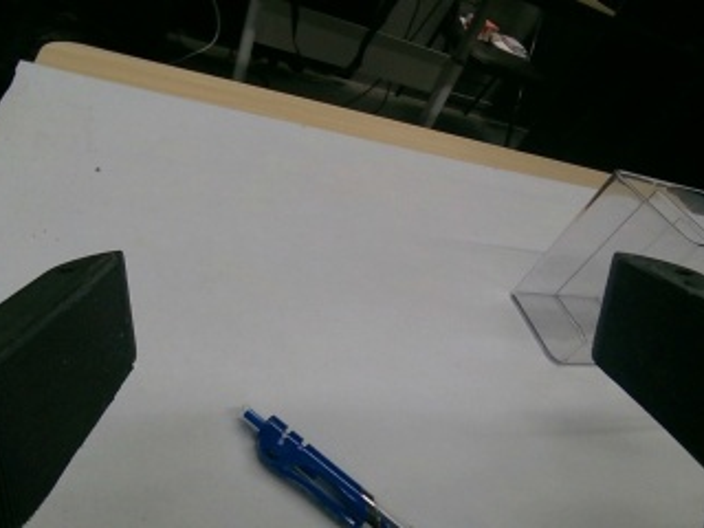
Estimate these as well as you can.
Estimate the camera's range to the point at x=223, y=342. 21.5 centimeters
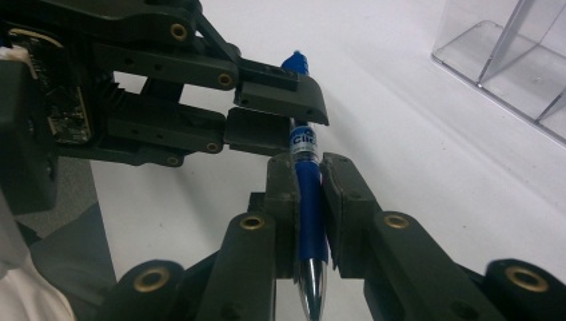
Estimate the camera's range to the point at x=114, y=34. 9.3 centimeters
